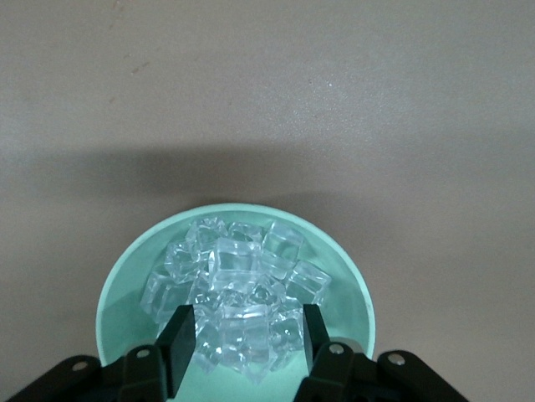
Edge to edge, the ice at 307,284 spans 2.2cm.
The estimated distance from the ice at 307,284 to the green bowl at 125,327 is 10.1cm.
The depth of the ice at 307,284 is 18.1cm.
